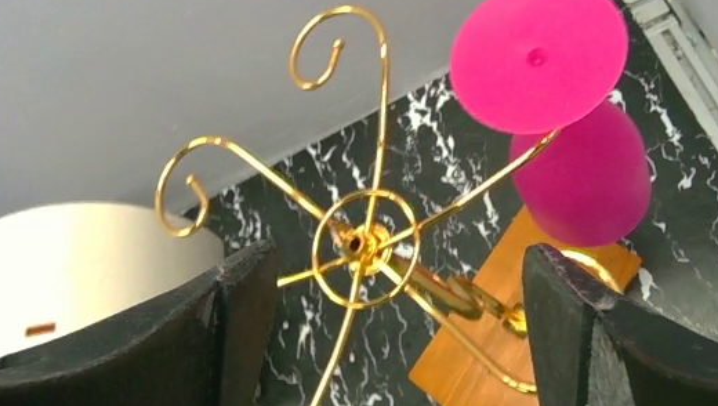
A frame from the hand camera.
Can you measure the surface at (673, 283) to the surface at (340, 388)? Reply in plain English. The surface at (673, 283) and the surface at (340, 388) are 33.9 centimeters apart.
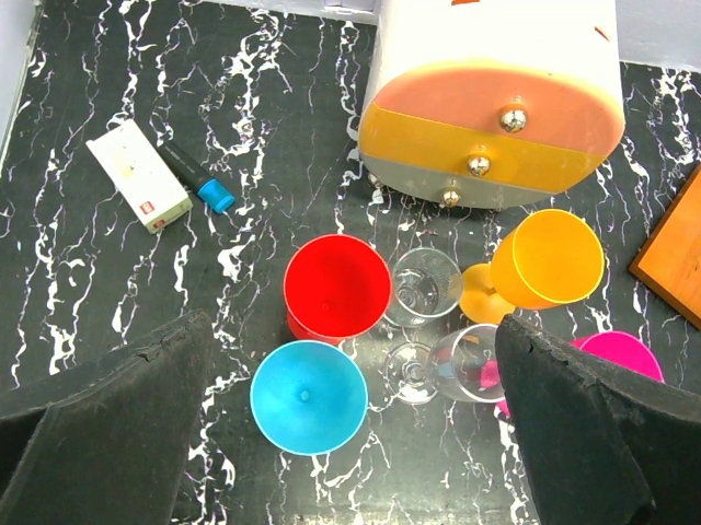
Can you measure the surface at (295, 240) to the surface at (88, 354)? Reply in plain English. The surface at (295, 240) and the surface at (88, 354) are 24.6 centimeters apart.
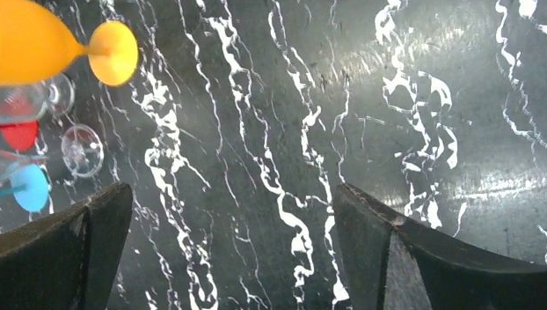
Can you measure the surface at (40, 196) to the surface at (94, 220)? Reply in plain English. The surface at (40, 196) and the surface at (94, 220) are 49.2 centimeters apart.
